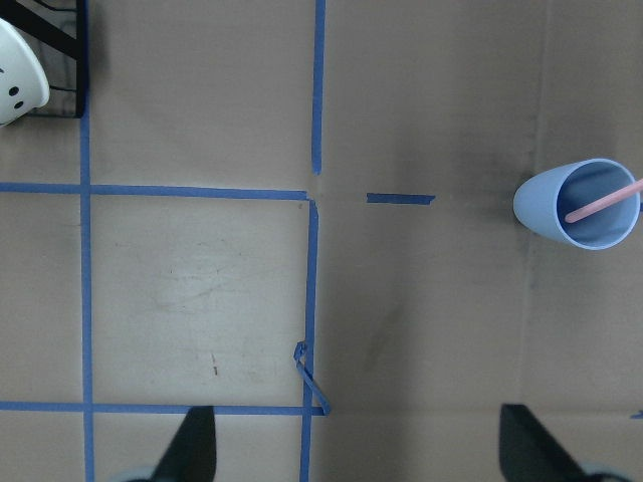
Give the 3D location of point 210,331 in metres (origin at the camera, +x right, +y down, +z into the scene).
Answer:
(-0.125, 0.099, 0.505)

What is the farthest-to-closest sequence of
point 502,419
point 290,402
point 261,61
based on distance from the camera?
point 290,402 → point 261,61 → point 502,419

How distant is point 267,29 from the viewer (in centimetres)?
47.5

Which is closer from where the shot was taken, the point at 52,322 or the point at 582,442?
the point at 52,322

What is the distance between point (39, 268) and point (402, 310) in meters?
0.390

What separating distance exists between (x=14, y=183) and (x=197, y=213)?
190mm

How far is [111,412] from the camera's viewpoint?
0.510m

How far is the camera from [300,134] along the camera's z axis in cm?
48.7

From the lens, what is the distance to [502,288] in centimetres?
51.2

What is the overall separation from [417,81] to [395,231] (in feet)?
0.519

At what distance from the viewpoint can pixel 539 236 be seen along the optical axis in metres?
0.507

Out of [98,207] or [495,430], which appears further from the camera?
[495,430]

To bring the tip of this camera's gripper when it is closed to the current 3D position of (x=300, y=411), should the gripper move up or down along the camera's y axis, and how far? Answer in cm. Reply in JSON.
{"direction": "down", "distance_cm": 13.2}

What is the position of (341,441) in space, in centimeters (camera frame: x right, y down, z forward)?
(1.7, 22.6, 52.3)

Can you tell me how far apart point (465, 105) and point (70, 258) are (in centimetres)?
44.7

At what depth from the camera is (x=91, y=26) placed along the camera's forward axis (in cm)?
46.8

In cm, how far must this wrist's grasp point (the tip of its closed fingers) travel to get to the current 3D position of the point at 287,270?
34.5

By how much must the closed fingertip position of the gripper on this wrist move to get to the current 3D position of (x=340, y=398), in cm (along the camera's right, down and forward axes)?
(0.4, 11.7, 35.7)

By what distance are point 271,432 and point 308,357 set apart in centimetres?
9.5

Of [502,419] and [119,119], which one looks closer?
[502,419]

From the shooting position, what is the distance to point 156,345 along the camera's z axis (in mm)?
504

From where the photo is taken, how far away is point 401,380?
0.518 meters

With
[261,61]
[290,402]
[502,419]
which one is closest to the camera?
[502,419]

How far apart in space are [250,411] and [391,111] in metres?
0.359

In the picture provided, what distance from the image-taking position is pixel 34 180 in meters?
0.481

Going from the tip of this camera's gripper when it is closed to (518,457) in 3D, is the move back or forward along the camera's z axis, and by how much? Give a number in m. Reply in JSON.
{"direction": "back", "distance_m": 0.029}

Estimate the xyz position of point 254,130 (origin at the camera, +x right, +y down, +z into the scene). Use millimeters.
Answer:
(-74, -115, 485)
